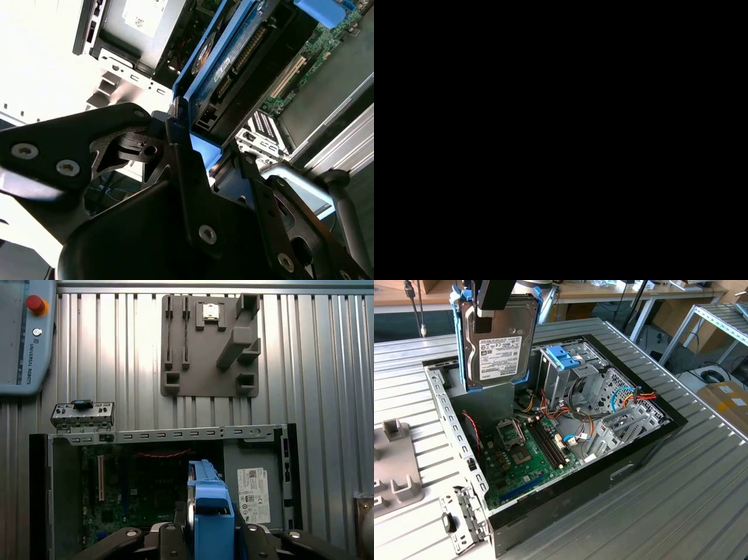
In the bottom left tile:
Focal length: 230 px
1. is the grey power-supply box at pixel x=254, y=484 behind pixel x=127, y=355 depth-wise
No
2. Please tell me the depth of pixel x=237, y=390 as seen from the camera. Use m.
0.485 m
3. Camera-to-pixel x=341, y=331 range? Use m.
0.518 m
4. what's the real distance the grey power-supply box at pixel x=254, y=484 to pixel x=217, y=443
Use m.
0.084 m
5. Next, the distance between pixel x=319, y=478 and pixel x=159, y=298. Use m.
0.519 m
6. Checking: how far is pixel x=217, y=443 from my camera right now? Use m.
0.366 m
